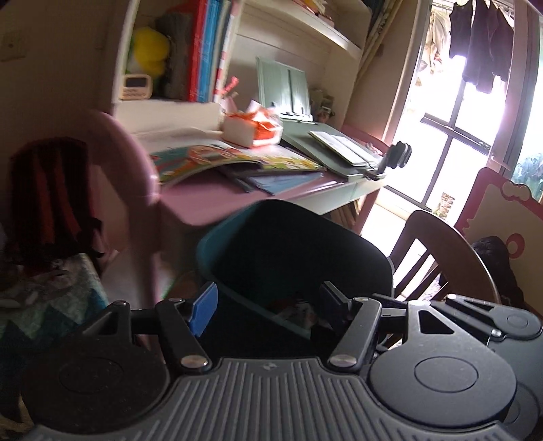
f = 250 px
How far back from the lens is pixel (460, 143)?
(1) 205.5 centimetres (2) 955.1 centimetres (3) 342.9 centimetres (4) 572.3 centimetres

(1)

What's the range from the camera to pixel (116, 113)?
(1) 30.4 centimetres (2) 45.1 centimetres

(2)

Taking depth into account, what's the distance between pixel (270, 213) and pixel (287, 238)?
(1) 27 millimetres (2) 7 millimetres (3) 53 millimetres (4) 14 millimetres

(3)

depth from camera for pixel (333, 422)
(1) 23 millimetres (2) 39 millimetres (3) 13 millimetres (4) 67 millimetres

(2)

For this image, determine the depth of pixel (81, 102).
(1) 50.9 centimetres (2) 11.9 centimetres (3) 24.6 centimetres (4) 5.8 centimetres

(1)

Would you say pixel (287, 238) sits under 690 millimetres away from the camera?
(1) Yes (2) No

(1)

